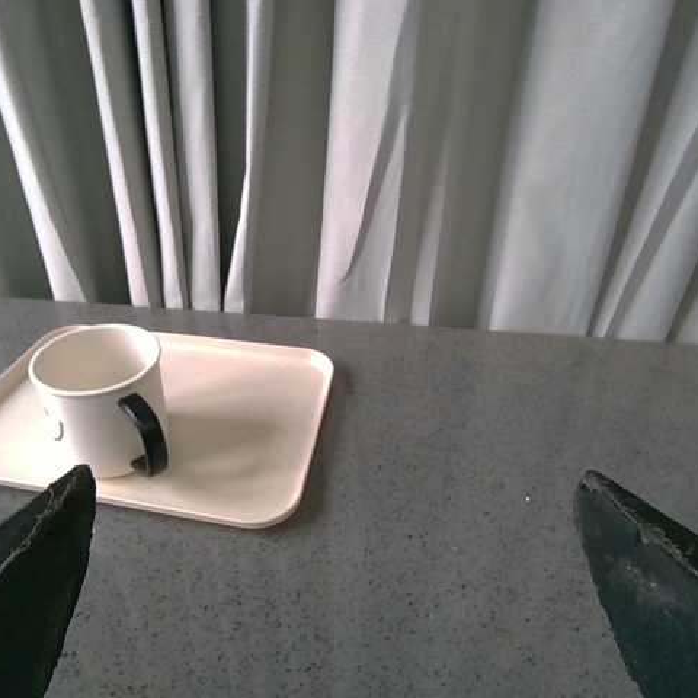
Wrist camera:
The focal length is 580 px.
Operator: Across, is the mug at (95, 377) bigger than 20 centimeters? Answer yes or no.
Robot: No
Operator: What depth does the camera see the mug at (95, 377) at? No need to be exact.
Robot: 46 centimeters
